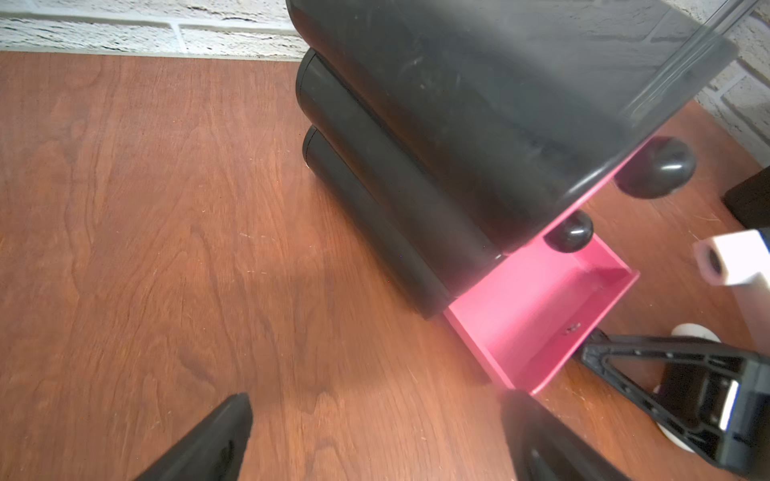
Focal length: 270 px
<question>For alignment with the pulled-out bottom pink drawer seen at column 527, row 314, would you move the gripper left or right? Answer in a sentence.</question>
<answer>I'm going with right.</answer>
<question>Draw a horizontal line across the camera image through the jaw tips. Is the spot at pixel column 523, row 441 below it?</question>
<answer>Yes.</answer>
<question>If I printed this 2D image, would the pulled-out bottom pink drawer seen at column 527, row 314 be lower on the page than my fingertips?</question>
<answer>No.</answer>
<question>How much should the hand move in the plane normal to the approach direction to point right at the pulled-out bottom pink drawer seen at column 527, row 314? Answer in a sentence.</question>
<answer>Go 0.144 meters to the right and 0.086 meters down.</answer>
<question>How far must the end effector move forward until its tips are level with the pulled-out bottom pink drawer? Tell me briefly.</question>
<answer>Estimated 0.144 meters.</answer>
